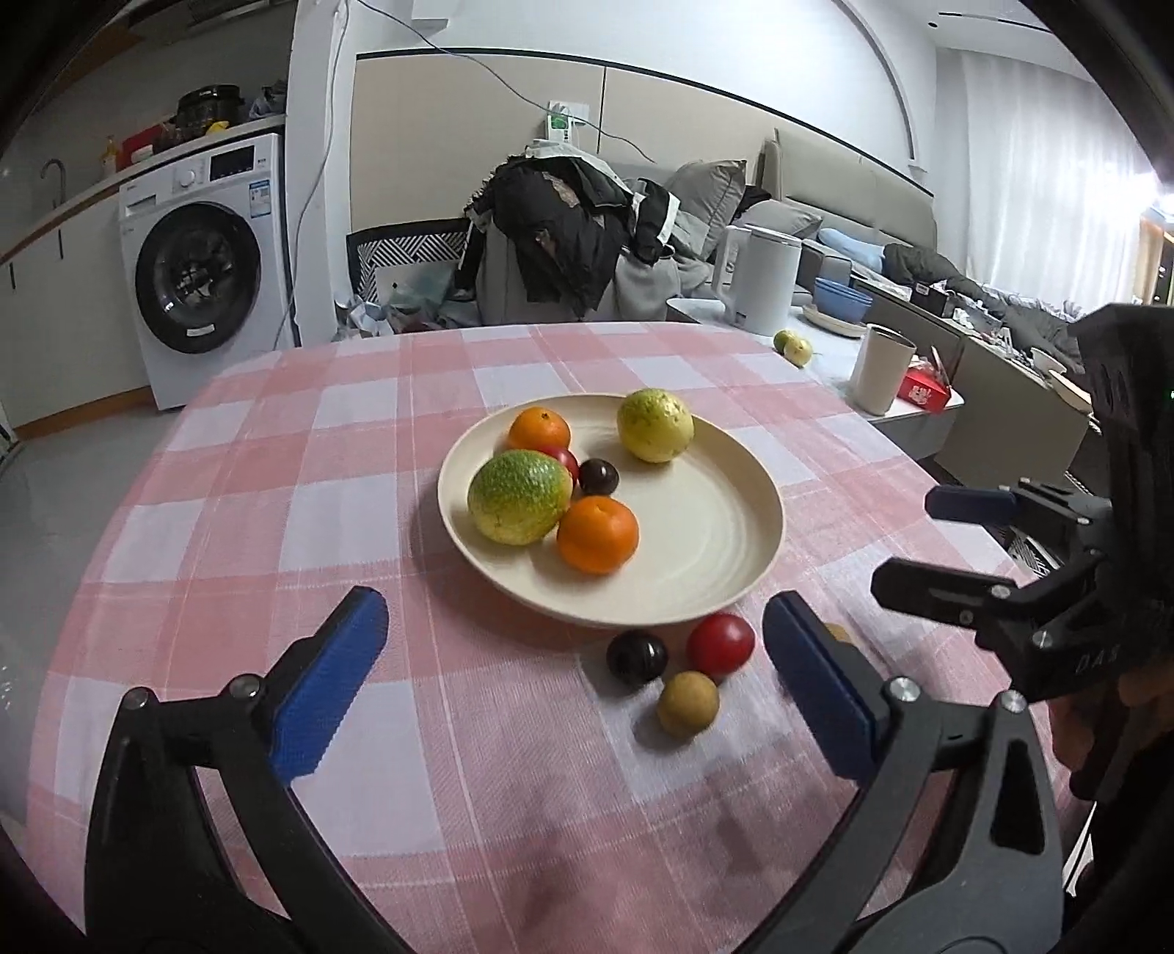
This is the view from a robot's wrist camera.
* **the yellow-green fruit seen at (519, 492) depth from viewpoint:** 10 inches.
* **object width the yellow-green fruit seen at (519, 492):** 2 inches.
* **nearer the camera, the dark round fruit seen at (637, 657) or the cream plate seen at (706, 511):** The dark round fruit.
